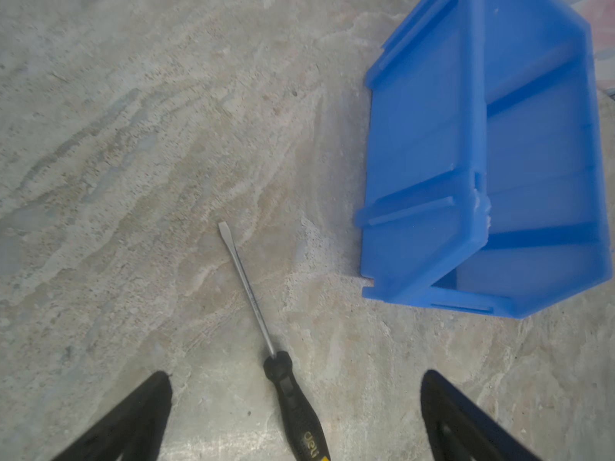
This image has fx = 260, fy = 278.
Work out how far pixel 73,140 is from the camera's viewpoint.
15.9 centimetres.
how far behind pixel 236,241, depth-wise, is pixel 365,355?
3.5 centimetres.
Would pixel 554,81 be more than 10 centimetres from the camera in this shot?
Yes.
